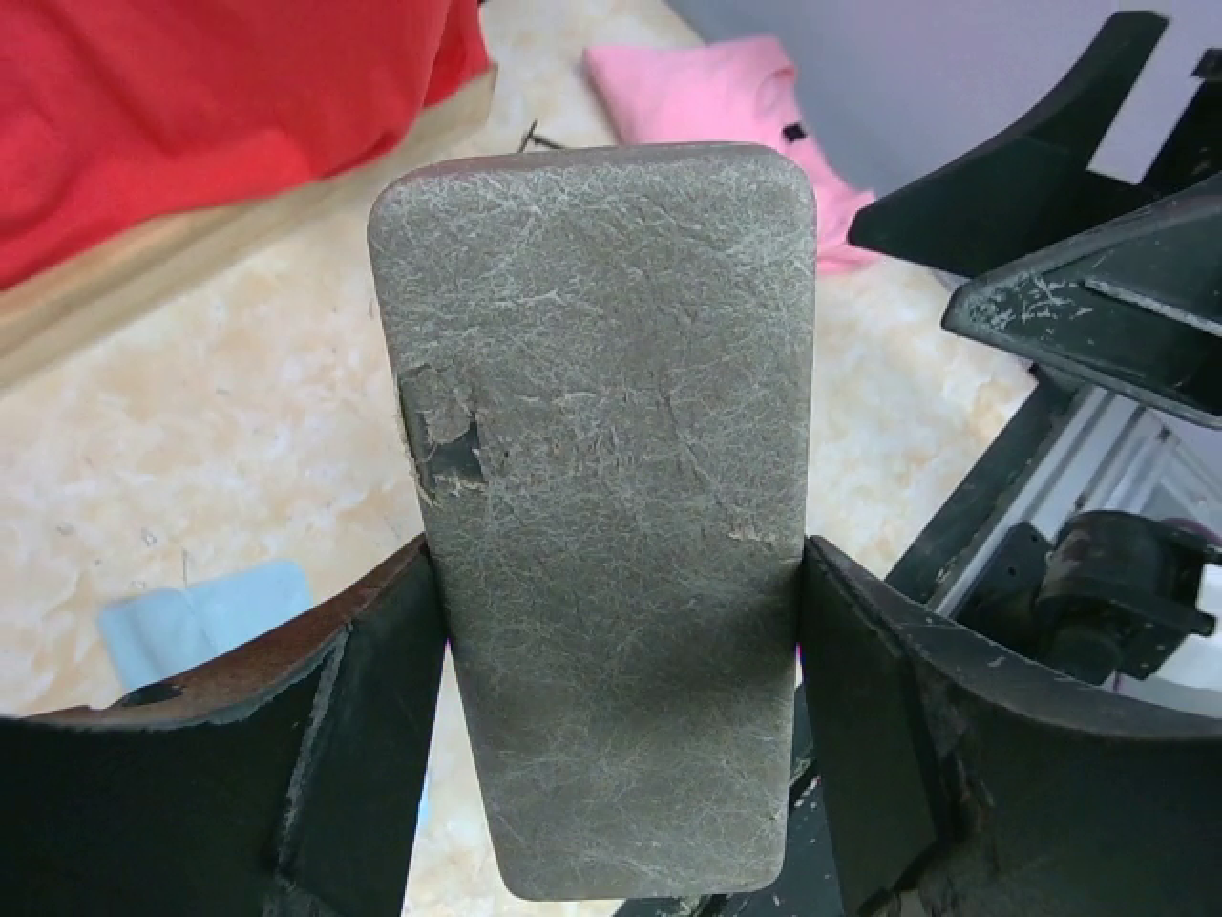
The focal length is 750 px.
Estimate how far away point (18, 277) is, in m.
0.388
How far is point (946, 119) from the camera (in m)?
0.643
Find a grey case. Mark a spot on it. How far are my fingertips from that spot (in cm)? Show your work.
Where the fingertips would meet: pixel (625, 556), depth ≈ 14.9 cm
Grey case: pixel (600, 310), depth ≈ 11.0 cm
Forward = object depth − fingertip depth = 11.0 − 14.9 = -3.9 cm
Right of the fingertips ≈ -0.4 cm
Down from the fingertips ≈ -4.1 cm
Straight-line distance = √(forward² + right² + down²) = √((-3.9)² + (-0.4)² + (-4.1)²) = 5.7 cm
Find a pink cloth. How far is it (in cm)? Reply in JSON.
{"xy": [728, 90], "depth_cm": 62.6}
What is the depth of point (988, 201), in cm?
27.7
